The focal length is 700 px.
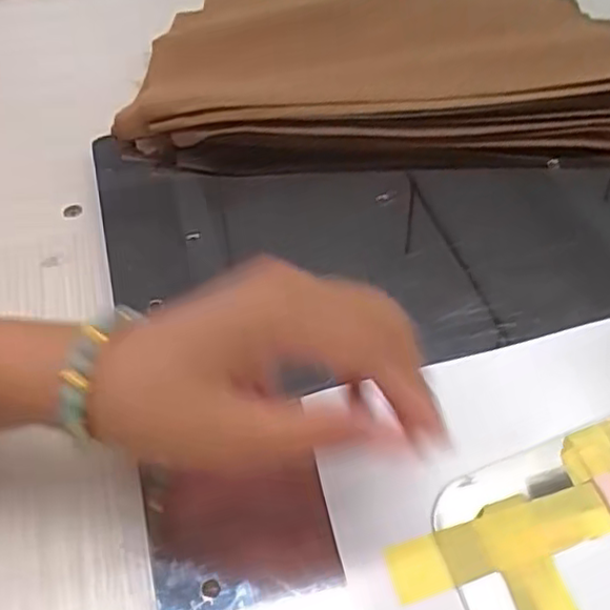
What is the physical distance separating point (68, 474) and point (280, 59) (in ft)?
1.242

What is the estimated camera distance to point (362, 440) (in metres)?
0.256

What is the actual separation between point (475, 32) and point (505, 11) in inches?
2.12

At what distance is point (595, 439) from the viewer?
32.0cm

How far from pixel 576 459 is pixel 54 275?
0.314 metres

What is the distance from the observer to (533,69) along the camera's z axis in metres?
0.539

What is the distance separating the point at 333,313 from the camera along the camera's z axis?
246 mm

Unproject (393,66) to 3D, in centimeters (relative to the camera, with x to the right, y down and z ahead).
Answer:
(7.0, -18.8, 55.2)

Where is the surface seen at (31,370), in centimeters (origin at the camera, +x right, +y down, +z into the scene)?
(-10.1, 2.4, 26.1)

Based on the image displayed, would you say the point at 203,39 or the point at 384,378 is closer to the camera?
the point at 384,378

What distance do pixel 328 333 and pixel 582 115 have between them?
1.023 feet

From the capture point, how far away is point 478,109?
0.460 m

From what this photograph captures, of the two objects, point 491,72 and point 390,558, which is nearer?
point 390,558

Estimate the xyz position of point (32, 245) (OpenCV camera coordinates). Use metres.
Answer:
(-0.164, -0.036, 0.428)

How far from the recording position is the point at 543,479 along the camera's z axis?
30.8 centimetres

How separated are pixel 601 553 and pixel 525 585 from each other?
37mm

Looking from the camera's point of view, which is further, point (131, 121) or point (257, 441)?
point (131, 121)

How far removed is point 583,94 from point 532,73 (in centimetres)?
7.9

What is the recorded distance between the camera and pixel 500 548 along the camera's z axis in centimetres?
28.8

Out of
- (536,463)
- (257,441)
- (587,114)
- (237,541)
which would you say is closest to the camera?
(257,441)

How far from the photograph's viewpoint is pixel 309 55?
569 mm

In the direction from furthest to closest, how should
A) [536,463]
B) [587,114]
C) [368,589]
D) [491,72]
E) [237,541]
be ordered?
[491,72]
[587,114]
[237,541]
[536,463]
[368,589]

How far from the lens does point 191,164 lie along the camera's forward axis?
0.486 metres
